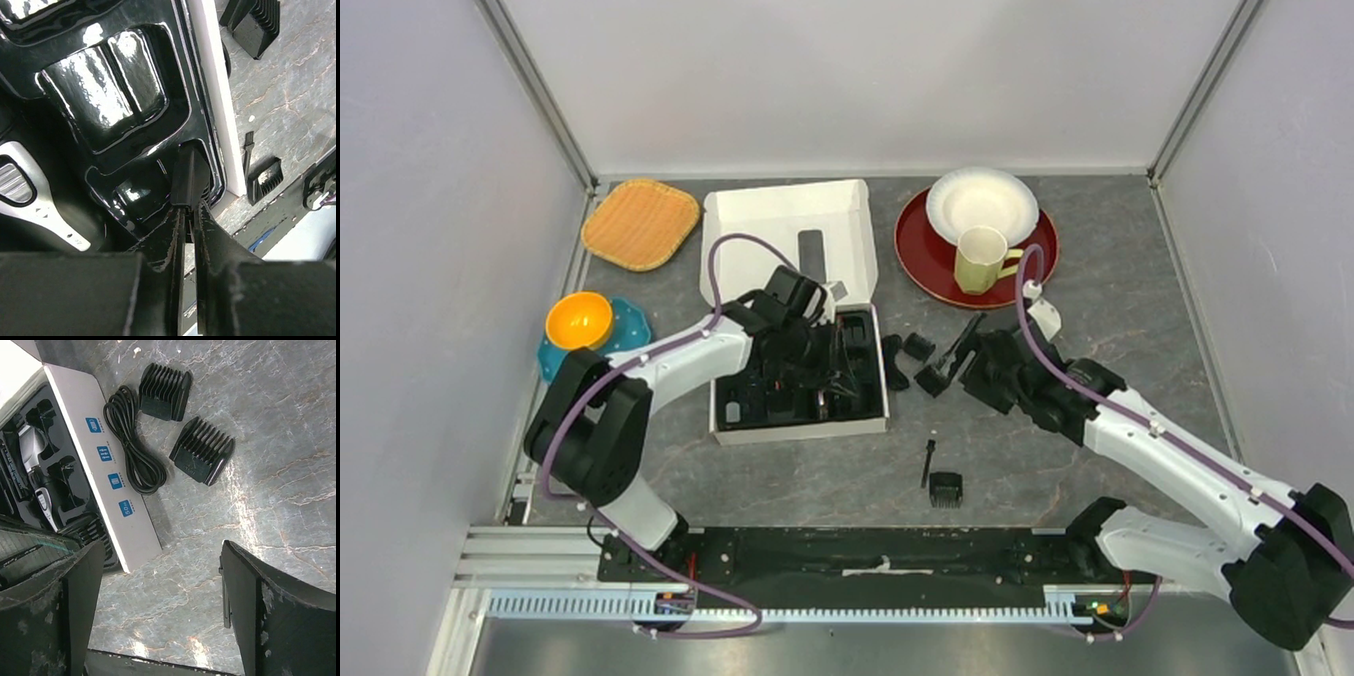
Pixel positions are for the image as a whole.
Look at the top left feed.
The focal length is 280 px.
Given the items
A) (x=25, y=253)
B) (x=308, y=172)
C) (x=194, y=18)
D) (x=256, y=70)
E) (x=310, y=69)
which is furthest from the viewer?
(x=308, y=172)

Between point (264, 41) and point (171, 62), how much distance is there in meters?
0.12

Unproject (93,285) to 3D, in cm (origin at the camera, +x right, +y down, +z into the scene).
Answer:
(-0.9, 1.5, 3.5)

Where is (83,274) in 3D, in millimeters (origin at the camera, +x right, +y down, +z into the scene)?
(-10, 13, 34)

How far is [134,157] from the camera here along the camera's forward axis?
0.13 m

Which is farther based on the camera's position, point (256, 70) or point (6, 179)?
point (256, 70)

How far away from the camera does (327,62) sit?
0.948ft

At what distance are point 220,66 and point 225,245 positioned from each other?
0.269 ft

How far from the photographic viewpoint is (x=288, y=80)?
262mm

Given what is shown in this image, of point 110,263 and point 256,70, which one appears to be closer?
point 110,263

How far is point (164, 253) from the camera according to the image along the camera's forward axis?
79 millimetres

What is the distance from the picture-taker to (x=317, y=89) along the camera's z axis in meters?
0.30

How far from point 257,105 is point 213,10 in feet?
0.52

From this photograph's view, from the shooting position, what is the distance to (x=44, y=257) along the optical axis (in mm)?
35

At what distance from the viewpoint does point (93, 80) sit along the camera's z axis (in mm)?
110

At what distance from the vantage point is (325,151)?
0.40m

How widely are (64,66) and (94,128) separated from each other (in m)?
0.03
